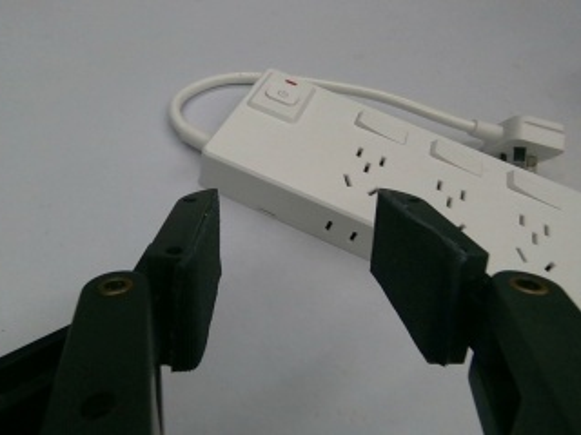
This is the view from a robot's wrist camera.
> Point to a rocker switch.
<285, 93>
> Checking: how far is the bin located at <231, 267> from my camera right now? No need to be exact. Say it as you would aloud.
can't see any bin
